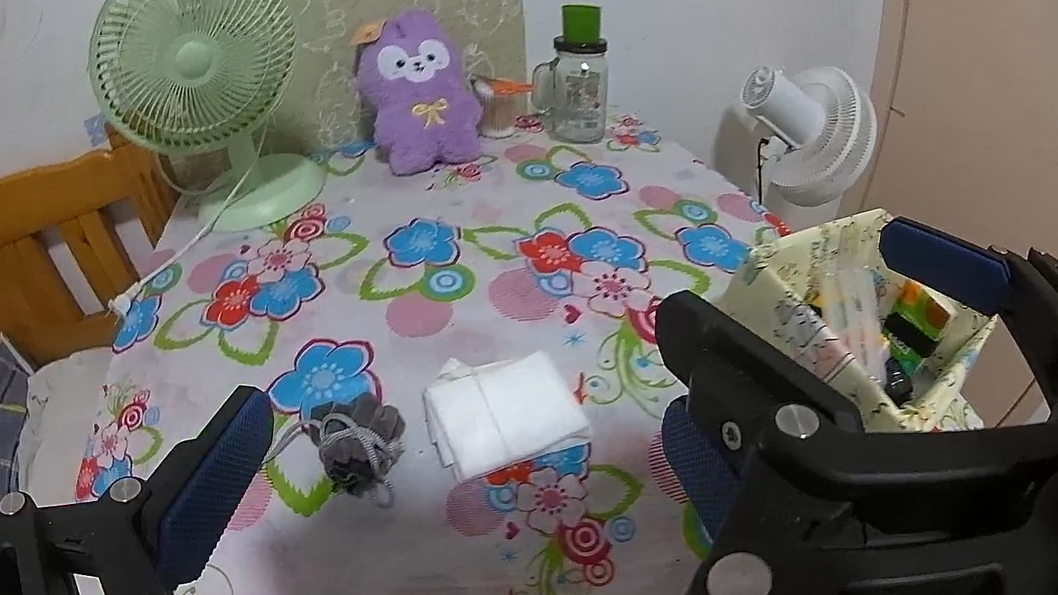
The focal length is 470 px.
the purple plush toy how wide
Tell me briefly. It's about 12.7 centimetres across.
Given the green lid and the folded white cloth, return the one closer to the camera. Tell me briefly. It's the folded white cloth.
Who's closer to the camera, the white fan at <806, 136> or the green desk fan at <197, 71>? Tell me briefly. The green desk fan, by the look of it.
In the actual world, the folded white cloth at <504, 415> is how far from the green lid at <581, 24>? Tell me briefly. approx 49.0 centimetres
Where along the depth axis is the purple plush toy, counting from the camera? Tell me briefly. It's about 54.7 centimetres away.
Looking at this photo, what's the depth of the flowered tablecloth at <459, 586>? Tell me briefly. Looks like 20.4 centimetres.
